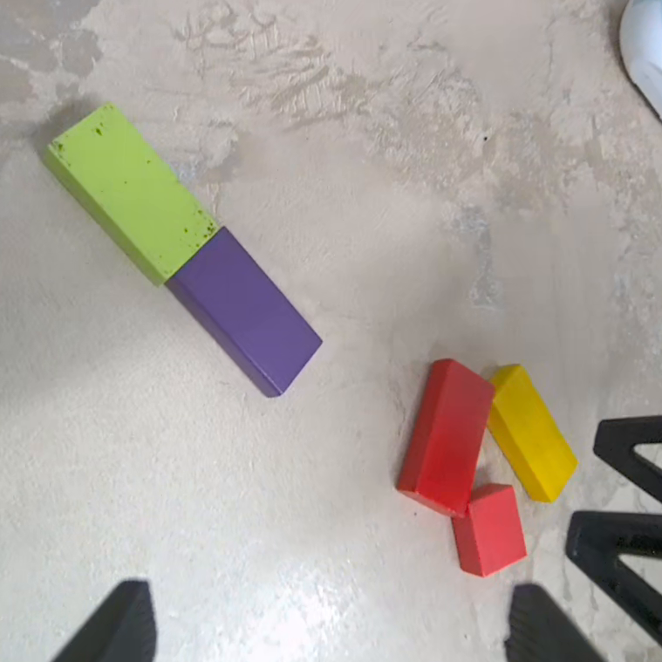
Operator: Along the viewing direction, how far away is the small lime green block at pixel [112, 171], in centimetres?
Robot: 21.3 centimetres.
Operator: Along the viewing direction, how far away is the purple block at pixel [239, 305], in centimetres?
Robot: 22.7 centimetres.
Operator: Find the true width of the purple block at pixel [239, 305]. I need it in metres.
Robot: 0.030 metres.
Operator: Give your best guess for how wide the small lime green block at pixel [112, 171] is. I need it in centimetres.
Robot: 3.3 centimetres.
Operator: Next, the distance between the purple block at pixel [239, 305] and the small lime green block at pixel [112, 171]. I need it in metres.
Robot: 0.065 metres.
